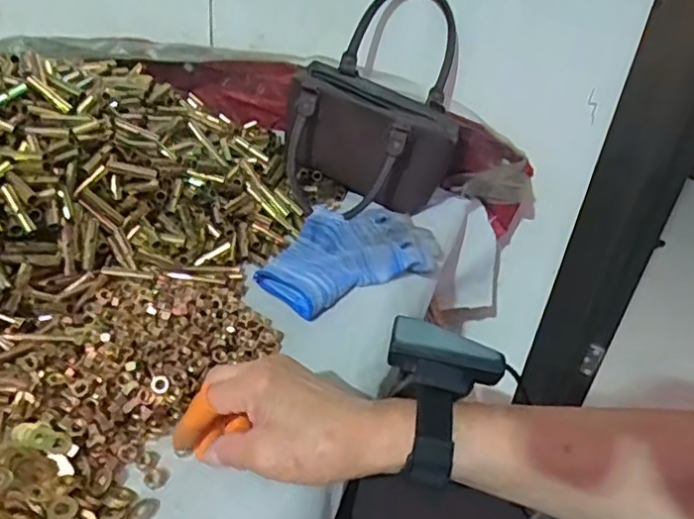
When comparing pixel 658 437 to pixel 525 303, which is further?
pixel 525 303

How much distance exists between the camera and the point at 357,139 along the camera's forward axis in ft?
2.119

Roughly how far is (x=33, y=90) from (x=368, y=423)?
16.75 inches

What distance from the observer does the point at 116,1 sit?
0.827m

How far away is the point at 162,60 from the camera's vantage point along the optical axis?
0.767 metres

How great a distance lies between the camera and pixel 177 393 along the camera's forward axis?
1.437 feet

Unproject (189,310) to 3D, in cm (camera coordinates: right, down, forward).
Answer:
(-12.9, 4.2, 50.0)

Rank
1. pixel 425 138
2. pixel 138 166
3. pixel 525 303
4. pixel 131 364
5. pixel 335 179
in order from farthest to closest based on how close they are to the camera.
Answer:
1. pixel 525 303
2. pixel 335 179
3. pixel 425 138
4. pixel 138 166
5. pixel 131 364

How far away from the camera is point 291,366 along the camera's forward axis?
0.380 m

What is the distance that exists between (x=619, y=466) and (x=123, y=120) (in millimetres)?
514

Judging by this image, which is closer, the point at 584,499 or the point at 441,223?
the point at 584,499

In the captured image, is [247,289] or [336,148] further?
[336,148]

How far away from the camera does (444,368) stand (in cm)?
36.5

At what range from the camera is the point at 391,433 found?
0.354 m

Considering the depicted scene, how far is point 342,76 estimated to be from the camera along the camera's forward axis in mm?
689

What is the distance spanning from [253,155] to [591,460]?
481 mm

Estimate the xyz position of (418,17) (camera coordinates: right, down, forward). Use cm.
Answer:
(7.8, -26.2, 65.8)

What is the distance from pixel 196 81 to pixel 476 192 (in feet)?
1.301

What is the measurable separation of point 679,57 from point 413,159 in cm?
49.7

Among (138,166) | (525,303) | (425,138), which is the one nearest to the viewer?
(138,166)

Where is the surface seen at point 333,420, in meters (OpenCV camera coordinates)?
(-0.008, 0.093, 0.352)

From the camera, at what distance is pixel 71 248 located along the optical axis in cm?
51.8
